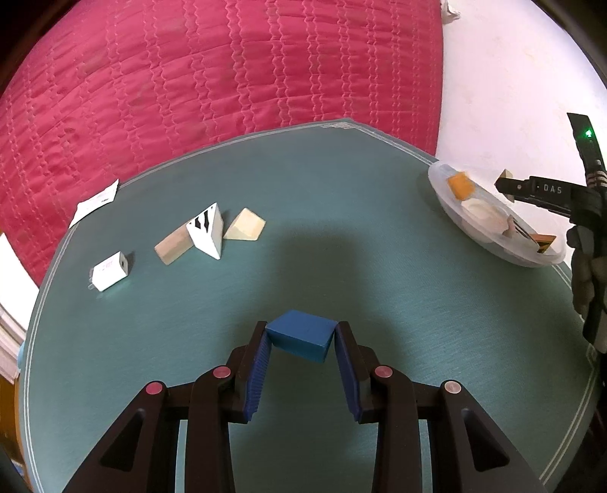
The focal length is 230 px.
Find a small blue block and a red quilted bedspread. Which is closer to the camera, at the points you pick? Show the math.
Small blue block: pixel (302, 334), depth ≈ 10.6 cm
Red quilted bedspread: pixel (243, 76), depth ≈ 42.1 cm
Depths: 10.6 < 42.1
Answer: small blue block
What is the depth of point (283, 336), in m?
0.11
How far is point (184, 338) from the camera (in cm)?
16.1
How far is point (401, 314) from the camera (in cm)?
16.4
